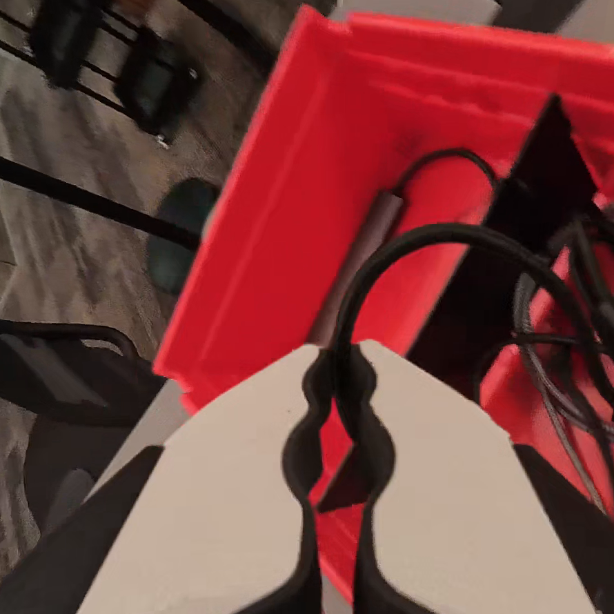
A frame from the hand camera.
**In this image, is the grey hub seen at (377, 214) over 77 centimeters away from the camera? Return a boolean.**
False

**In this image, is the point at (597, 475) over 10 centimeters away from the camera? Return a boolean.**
True

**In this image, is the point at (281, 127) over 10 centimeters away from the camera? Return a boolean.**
True

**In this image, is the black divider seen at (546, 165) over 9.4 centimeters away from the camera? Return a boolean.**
True

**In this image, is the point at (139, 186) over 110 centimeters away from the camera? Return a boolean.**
True

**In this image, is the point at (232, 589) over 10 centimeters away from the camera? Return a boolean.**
False

